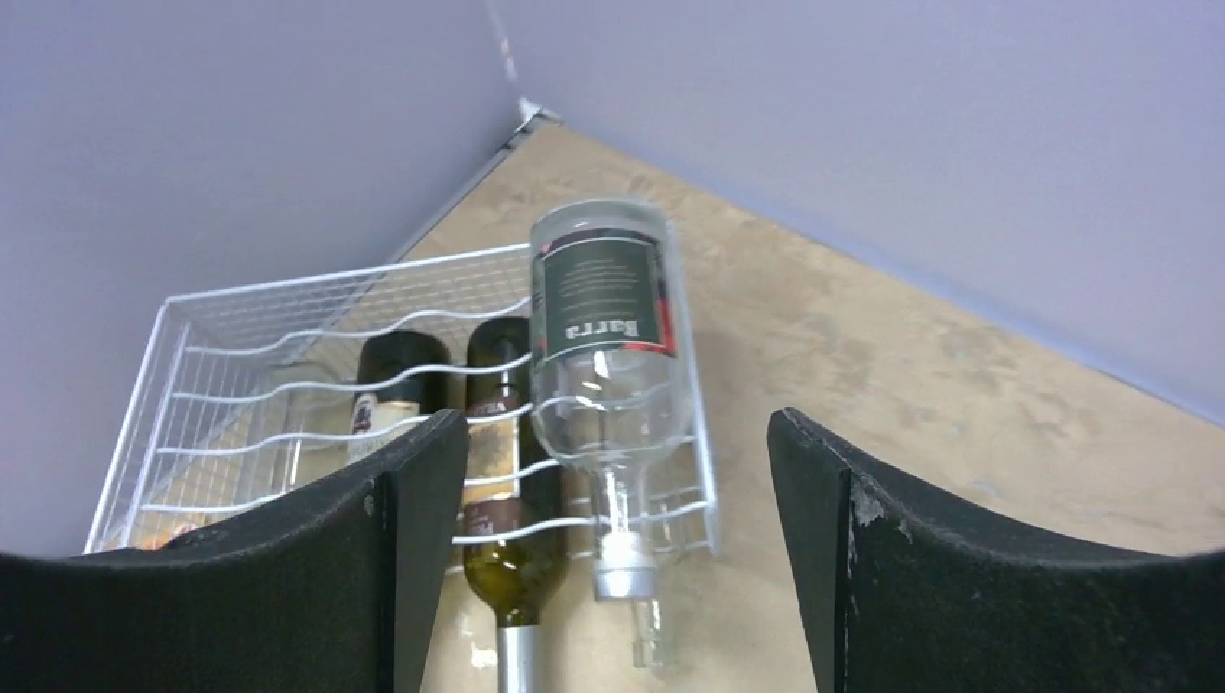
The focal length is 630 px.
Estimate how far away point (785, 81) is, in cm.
48.9
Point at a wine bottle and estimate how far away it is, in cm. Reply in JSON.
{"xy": [512, 566], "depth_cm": 41.5}
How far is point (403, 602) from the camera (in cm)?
10.6
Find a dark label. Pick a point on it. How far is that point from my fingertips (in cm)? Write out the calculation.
Where the fingertips would meet: at (617, 421), depth ≈ 15.0 cm
Dark label: at (597, 270), depth ≈ 35.4 cm
Ahead = object depth - fingertip depth = 35.4 - 15.0 = 20.4 cm
Right of the fingertips ≈ -1.4 cm
Down from the fingertips ≈ -6.4 cm
Straight-line distance = sqrt(ahead^2 + right^2 + down^2) = sqrt(20.4^2 + (-1.4)^2 + (-6.4)^2) = 21.4 cm
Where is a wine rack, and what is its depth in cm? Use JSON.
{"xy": [192, 475], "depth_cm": 45.7}
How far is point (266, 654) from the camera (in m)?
0.066
